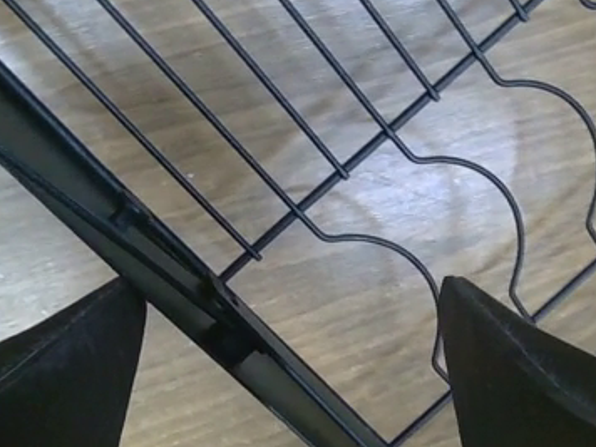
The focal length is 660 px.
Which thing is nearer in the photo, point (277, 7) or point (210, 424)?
point (277, 7)

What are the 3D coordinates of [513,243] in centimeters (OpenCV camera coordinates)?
(8.1, 0.7, 24.4)

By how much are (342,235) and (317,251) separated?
0.010 m

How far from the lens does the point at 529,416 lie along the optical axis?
0.089 metres

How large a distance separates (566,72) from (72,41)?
0.164 meters

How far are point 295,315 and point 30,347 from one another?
5.39 inches

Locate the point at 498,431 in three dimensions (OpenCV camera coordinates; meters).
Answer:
(0.032, 0.034, 0.105)

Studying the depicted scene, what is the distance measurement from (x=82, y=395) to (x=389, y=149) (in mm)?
138

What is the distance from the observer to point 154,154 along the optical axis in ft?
0.662

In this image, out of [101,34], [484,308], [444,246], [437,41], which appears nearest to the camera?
[484,308]

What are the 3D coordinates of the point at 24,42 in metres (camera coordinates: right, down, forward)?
(-0.078, -0.051, 0.186)

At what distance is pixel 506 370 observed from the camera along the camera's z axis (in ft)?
0.326

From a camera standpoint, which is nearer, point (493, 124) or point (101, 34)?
point (101, 34)

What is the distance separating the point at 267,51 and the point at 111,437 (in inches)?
4.83

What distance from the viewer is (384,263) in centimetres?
23.5

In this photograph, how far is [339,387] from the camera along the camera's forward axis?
24.7 centimetres

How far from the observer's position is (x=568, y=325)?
263 millimetres

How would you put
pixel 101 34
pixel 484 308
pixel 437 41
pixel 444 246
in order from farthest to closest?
pixel 444 246
pixel 437 41
pixel 101 34
pixel 484 308

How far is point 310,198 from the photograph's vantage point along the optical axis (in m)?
0.220

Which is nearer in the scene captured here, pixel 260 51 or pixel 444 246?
pixel 260 51

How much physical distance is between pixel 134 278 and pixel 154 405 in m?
0.105

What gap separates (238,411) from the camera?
0.788 ft

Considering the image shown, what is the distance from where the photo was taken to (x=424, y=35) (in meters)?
0.211
